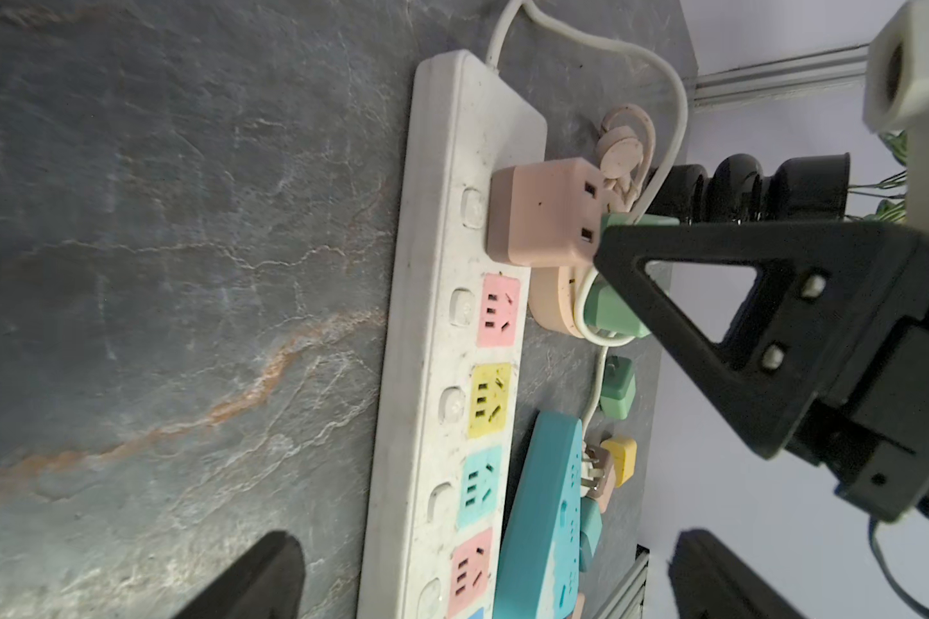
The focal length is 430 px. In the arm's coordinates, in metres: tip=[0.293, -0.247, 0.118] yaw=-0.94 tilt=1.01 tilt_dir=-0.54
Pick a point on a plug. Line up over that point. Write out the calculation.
Plug: at (548, 197)
Spot straight below the gripper: (247, 442)
Gap right in the picture: about 0.096 m
Gap up in the picture: about 0.081 m
Picture right, in the arm's axes = (cos(yaw), sin(yaw)) = (cos(-0.94), sin(-0.94)) = (0.590, -0.808)
Picture up, in the arm's axes = (-sin(yaw), cos(yaw)) = (0.808, 0.590)
Move = gap right * picture right + gap up * picture up = 0.096 * (0.590, -0.808) + 0.081 * (0.808, 0.590) = (0.122, -0.030) m
Goal = tip + move = (0.293, -0.247) + (0.122, -0.030) = (0.415, -0.277) m
Distance to move = sqrt(0.122^2 + (-0.030)^2) = 0.126 m
Lined up before the move (within 0.02 m)? 0.126 >= 0.02, so no
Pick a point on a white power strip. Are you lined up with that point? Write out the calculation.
White power strip: at (450, 376)
Spot straight below the gripper: (247, 442)
Gap right in the picture: about 0.071 m
Gap up in the picture: about 0.010 m
Picture right, in the arm's axes = (cos(yaw), sin(yaw)) = (cos(-0.94), sin(-0.94)) = (0.590, -0.808)
Picture up, in the arm's axes = (-sin(yaw), cos(yaw)) = (0.808, 0.590)
Move = gap right * picture right + gap up * picture up = 0.071 * (0.590, -0.808) + 0.010 * (0.808, 0.590) = (0.050, -0.051) m
Goal = tip + move = (0.293, -0.247) + (0.050, -0.051) = (0.343, -0.298) m
Distance to move = sqrt(0.050^2 + (-0.051)^2) = 0.071 m
Lined up (within 0.02 m)? 0.071 >= 0.02, so no
